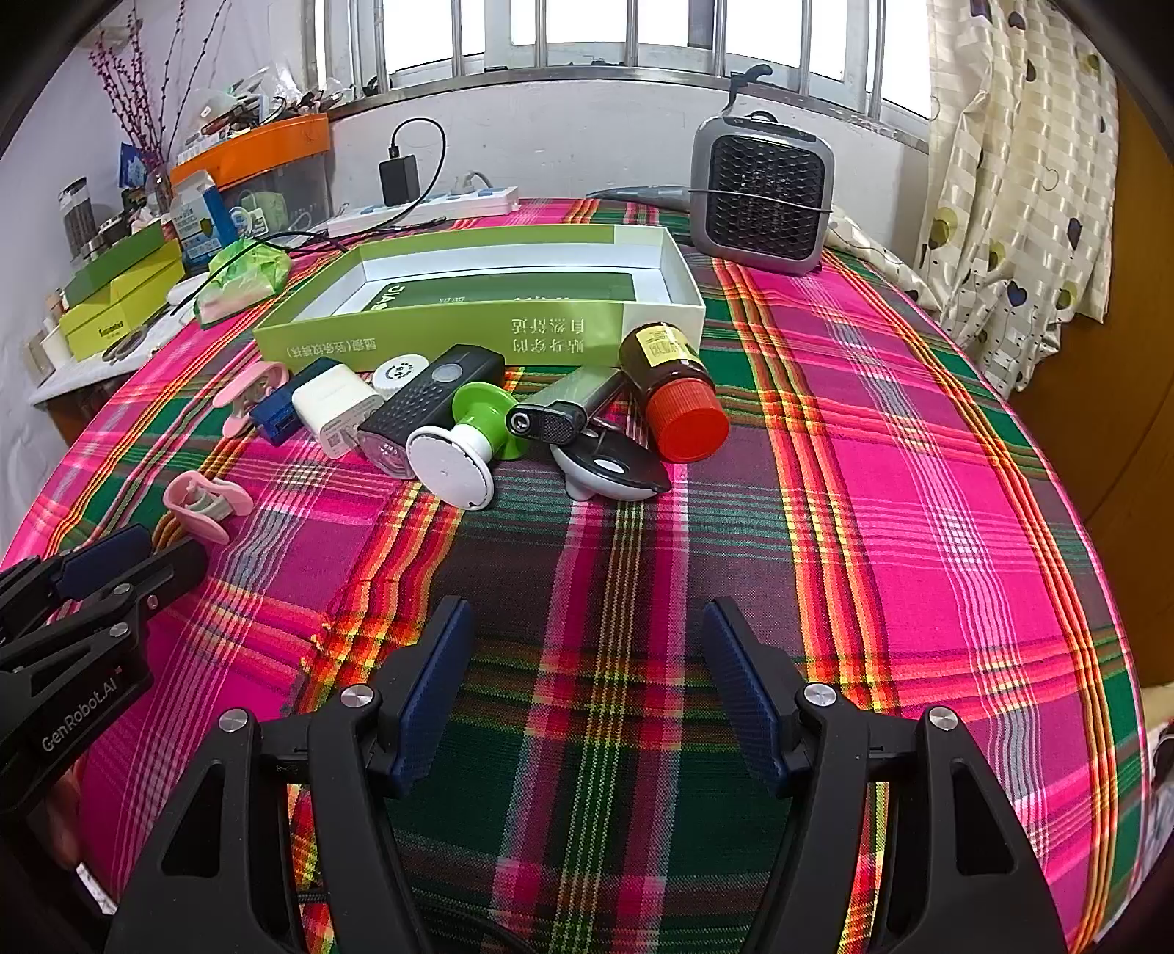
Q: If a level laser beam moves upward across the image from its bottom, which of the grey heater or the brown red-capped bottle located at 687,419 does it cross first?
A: the brown red-capped bottle
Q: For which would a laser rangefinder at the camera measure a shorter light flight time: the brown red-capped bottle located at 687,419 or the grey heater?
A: the brown red-capped bottle
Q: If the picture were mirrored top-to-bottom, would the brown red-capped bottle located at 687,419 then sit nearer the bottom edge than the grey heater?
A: no
